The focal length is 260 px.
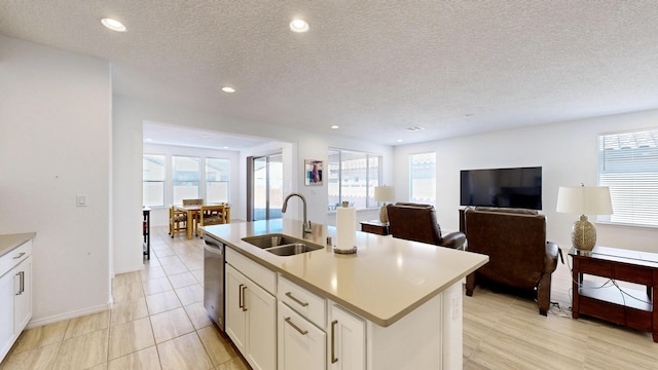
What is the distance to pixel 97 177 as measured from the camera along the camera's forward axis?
8.21 ft

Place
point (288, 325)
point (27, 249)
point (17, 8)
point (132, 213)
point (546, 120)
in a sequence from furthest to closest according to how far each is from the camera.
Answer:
1. point (546, 120)
2. point (132, 213)
3. point (27, 249)
4. point (17, 8)
5. point (288, 325)

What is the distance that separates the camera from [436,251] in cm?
169

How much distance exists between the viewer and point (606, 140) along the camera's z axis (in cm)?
451

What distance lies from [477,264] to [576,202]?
1914 millimetres

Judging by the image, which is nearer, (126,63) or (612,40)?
(612,40)

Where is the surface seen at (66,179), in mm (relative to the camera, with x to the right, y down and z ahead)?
(-2430, -52, 2363)

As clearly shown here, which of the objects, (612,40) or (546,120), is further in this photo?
(546,120)

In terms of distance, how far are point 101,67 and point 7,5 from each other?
781 millimetres

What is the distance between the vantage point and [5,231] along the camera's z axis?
84.9 inches

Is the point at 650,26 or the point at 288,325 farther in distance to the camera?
the point at 650,26

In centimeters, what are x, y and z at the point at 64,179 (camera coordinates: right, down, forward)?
(-244, -5, 236)

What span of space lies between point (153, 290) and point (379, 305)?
3.24 metres

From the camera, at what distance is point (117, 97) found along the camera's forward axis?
355 cm

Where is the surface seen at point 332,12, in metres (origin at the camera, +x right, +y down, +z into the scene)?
(0.03, -1.22, 1.81)

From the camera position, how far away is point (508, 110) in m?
4.11

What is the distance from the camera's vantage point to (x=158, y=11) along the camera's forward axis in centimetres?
181

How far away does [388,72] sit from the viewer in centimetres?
277

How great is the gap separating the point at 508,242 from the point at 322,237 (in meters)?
2.00

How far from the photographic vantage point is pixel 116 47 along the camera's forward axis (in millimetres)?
2299

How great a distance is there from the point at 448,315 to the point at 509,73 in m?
2.72

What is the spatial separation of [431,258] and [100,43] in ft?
10.5

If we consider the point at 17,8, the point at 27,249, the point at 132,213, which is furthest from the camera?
the point at 132,213
